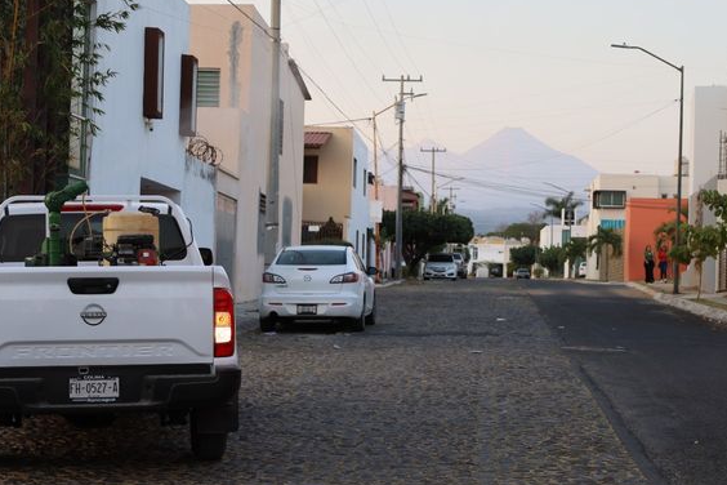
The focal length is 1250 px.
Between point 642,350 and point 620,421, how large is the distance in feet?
27.2

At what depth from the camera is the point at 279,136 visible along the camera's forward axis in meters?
28.4

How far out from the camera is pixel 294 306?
2181 cm

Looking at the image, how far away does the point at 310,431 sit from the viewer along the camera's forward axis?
1028cm

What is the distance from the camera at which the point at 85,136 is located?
784 inches

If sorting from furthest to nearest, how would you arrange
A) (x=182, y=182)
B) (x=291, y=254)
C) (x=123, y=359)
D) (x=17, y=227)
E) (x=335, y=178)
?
(x=335, y=178) → (x=182, y=182) → (x=291, y=254) → (x=17, y=227) → (x=123, y=359)

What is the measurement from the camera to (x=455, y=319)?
2630 centimetres

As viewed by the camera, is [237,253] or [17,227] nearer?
[17,227]

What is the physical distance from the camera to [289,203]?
4566cm

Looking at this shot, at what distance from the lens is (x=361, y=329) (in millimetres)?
22414

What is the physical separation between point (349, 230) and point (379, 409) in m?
47.9

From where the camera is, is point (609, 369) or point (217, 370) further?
point (609, 369)

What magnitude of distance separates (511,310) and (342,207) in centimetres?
2774

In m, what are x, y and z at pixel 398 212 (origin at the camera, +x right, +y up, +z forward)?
(1.83, 1.56, 64.33)

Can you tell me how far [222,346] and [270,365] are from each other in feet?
25.7

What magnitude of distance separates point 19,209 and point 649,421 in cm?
582

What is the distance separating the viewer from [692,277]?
5713 cm

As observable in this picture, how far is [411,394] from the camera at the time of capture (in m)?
12.9

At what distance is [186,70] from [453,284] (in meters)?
27.4

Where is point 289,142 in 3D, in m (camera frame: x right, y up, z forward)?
(-2.76, 3.71, 46.35)

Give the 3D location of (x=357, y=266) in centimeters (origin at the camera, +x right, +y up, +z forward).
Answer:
(-11, -44, 2276)

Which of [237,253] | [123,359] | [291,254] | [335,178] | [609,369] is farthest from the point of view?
[335,178]

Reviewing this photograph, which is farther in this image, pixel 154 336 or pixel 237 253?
pixel 237 253
